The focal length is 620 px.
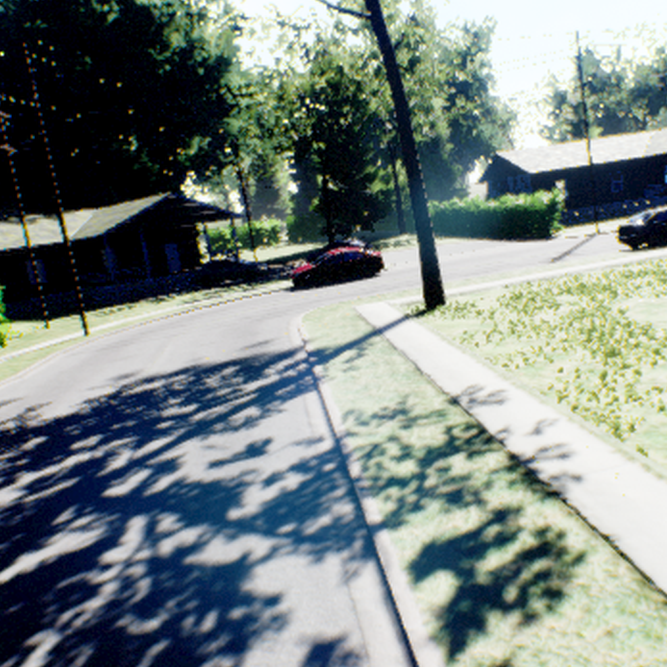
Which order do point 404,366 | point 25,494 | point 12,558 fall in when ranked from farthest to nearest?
point 404,366, point 25,494, point 12,558

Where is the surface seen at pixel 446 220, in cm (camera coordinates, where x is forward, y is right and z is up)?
(5801, 1121, 1109)

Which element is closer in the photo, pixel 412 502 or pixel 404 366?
pixel 412 502

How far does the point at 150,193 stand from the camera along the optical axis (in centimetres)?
5945

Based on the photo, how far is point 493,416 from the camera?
9583 millimetres

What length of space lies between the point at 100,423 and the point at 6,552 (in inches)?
209

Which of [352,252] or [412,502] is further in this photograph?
[352,252]

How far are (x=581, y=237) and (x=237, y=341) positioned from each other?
23814 mm

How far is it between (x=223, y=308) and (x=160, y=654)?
24.4 metres

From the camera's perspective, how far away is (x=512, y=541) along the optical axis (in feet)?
20.3

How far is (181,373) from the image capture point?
675 inches

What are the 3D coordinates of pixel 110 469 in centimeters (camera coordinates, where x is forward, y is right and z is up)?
(1082, -357, -219)

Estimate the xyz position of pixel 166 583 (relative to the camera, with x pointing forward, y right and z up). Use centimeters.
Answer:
(703, -172, -262)

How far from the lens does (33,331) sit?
3326 centimetres

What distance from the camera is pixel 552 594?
5285mm

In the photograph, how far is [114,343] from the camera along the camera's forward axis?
24660 mm

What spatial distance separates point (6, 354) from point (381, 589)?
2367cm

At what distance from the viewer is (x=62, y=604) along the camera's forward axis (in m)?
7.05

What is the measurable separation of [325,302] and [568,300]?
1085 centimetres

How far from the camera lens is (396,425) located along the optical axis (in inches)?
393

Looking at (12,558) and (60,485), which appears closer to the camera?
(12,558)

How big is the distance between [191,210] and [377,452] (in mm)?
39150

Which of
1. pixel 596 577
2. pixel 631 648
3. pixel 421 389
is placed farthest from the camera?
pixel 421 389
